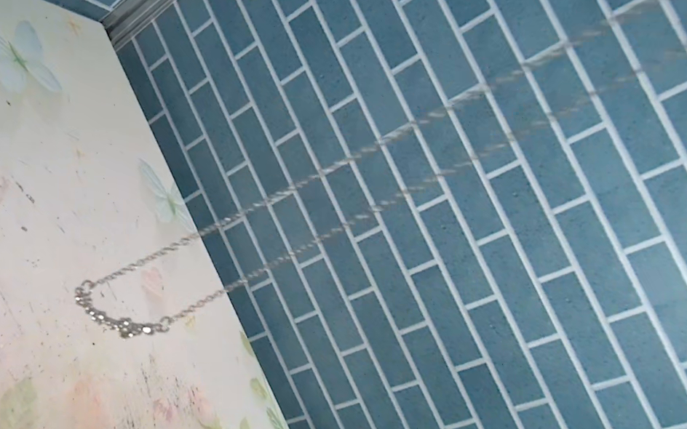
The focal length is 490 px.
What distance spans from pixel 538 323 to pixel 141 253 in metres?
0.465

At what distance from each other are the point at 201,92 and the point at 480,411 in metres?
0.529

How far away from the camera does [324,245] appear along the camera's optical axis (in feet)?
2.201

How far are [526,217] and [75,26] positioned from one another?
570 mm

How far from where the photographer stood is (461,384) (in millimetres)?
671

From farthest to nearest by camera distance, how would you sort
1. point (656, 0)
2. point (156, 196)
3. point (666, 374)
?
point (666, 374) > point (656, 0) > point (156, 196)

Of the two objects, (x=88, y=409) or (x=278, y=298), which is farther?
(x=278, y=298)

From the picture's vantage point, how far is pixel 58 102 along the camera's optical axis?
441 millimetres

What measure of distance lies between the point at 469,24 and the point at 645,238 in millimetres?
285

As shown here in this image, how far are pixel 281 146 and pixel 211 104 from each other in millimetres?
115

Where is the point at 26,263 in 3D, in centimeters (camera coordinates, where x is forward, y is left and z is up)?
(32.5, 24.0, -3.6)

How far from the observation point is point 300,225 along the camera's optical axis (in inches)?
26.40

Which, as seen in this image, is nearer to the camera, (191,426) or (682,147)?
(191,426)

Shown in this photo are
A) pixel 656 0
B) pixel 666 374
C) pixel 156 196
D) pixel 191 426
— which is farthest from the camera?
pixel 666 374

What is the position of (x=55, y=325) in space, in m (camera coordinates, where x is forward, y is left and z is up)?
(0.330, 0.218, -0.080)

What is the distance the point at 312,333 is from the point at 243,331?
0.102 metres

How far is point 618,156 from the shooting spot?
62.2cm

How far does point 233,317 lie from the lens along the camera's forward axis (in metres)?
0.628

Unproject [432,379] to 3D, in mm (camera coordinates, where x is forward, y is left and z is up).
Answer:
(675, -103, -198)

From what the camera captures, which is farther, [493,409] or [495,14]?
[493,409]

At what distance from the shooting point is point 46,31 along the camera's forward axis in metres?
0.472

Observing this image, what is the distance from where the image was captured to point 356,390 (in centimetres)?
68.9

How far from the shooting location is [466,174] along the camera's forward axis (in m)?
0.641
